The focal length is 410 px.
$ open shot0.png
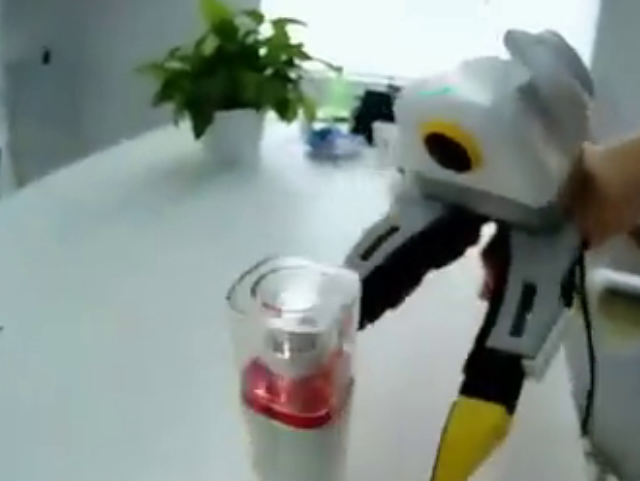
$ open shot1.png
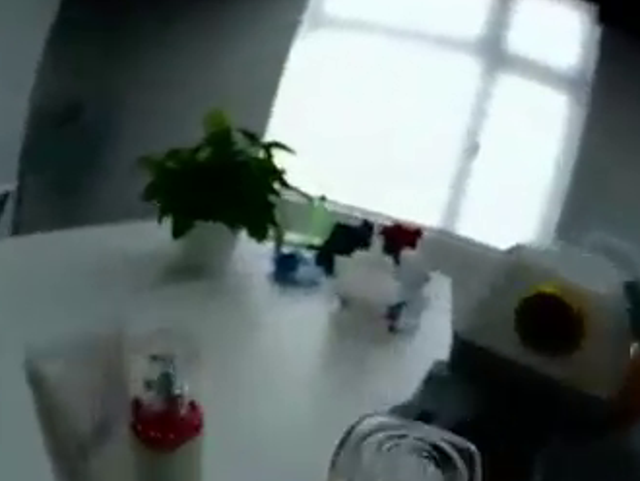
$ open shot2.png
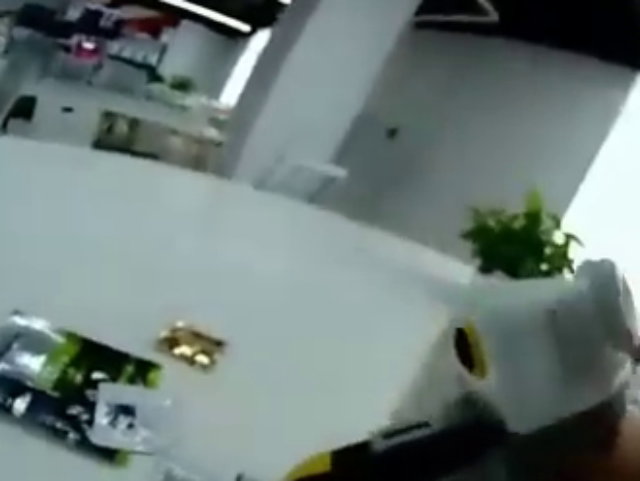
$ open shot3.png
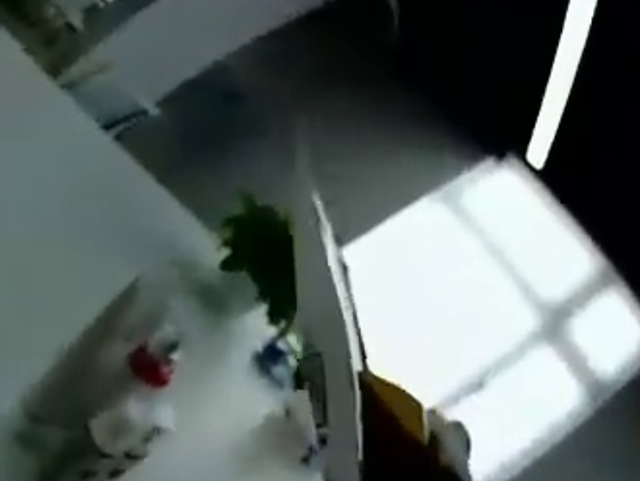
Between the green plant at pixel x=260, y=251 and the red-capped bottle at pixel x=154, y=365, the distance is 770mm.
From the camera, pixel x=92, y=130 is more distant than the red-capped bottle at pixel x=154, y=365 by 715mm.
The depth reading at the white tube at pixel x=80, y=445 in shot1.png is 129mm.
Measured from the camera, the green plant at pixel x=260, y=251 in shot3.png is 1051mm away.
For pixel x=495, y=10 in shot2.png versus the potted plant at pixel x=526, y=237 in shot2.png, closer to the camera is the potted plant at pixel x=526, y=237 in shot2.png.
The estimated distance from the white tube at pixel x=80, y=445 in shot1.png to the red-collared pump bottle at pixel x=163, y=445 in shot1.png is 54mm.
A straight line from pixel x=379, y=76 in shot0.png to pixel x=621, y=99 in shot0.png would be 1291mm long.
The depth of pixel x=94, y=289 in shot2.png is 398mm.
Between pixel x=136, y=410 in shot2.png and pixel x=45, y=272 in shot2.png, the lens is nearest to pixel x=136, y=410 in shot2.png.
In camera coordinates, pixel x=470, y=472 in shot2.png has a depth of 141mm.
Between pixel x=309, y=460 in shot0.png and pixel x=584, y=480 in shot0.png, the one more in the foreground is pixel x=309, y=460 in shot0.png.
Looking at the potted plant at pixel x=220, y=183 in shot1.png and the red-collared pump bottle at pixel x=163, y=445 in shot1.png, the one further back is the potted plant.
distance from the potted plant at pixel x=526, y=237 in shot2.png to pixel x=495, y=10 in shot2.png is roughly 2900mm
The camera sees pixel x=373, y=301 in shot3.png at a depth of 2523mm.
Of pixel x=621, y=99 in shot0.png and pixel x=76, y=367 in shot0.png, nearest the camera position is pixel x=76, y=367 in shot0.png.
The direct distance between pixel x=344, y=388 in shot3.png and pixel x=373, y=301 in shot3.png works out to 2475mm.
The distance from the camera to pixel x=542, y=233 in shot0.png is 163mm.
